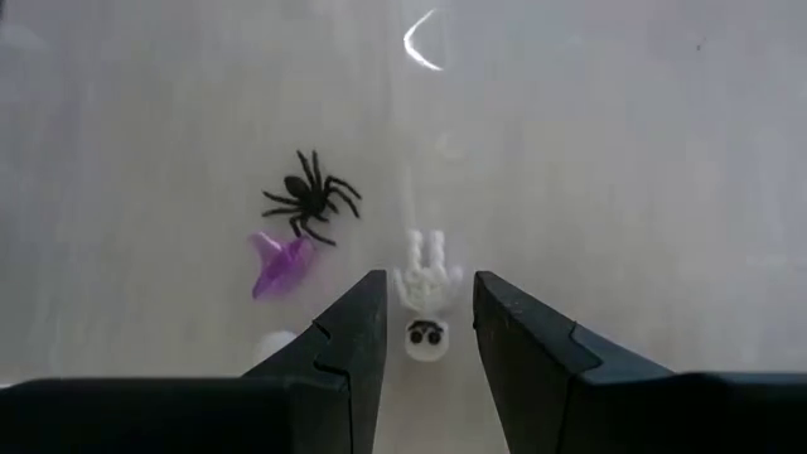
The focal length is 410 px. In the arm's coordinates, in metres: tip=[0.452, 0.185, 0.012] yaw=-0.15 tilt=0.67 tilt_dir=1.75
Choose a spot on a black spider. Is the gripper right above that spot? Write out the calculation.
Black spider: pixel (309, 199)
Going straight down, the gripper lands at: (446, 299)
Gap right in the picture: about -0.042 m
Gap up in the picture: about 0.032 m
Picture right, in the arm's axes = (cos(yaw), sin(yaw)) = (cos(-0.15), sin(-0.15)) = (0.989, -0.149)
Picture up, in the arm's axes = (-sin(yaw), cos(yaw)) = (0.149, 0.989)
Move = gap right * picture right + gap up * picture up = -0.042 * (0.989, -0.149) + 0.032 * (0.149, 0.989) = (-0.037, 0.038) m
New position = tip + move = (0.452, 0.185) + (-0.037, 0.038) = (0.415, 0.223) m
Distance to move = sqrt((-0.037)^2 + 0.038^2) = 0.053 m
Lined up (within 0.02 m)? 0.053 >= 0.02, so no
